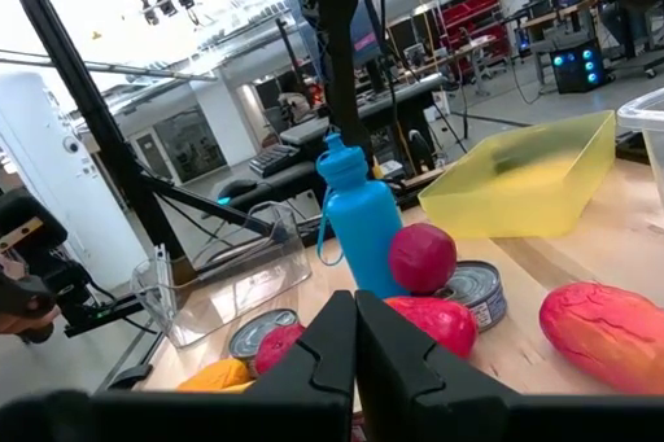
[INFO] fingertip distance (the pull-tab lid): 33.5 centimeters
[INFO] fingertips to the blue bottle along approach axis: 31.6 centimeters
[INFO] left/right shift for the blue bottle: 3.5 centimeters to the right
